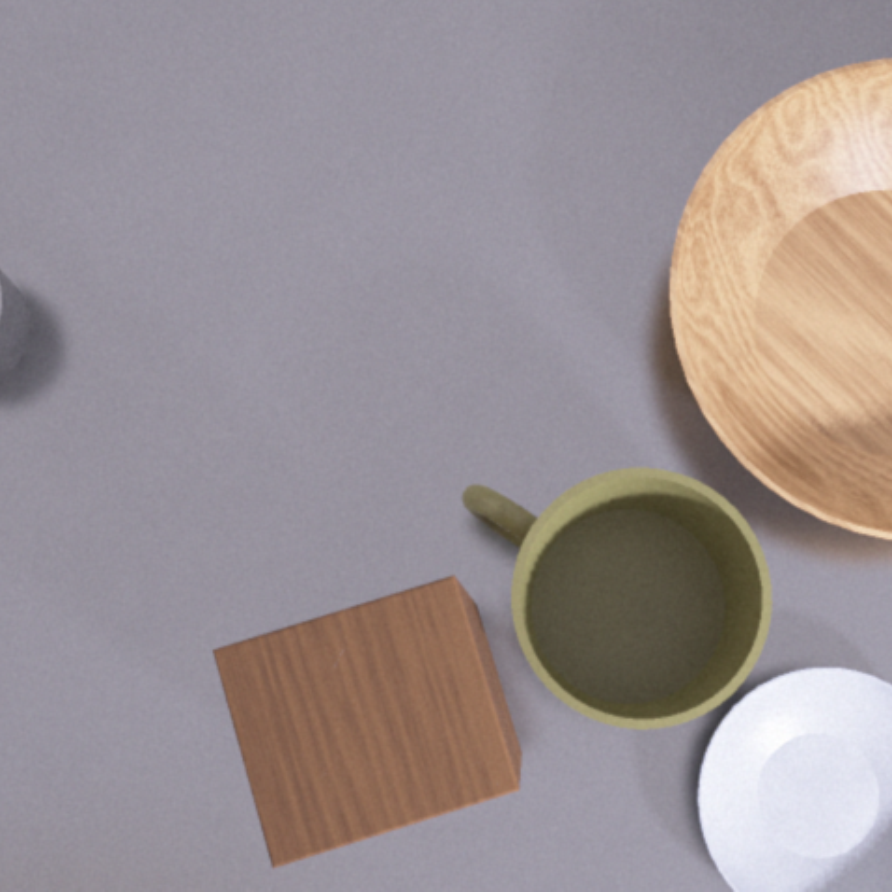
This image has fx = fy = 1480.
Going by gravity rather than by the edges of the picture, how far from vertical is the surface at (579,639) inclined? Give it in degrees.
Around 90 deg.
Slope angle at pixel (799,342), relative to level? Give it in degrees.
Around 0 deg.
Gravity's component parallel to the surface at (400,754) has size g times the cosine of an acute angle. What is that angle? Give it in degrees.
Around 90 deg.
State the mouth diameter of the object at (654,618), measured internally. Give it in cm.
Around 8.3 centimeters.
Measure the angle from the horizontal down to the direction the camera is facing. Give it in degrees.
Around 81 deg.
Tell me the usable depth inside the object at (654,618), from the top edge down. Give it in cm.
Around 6.9 centimeters.
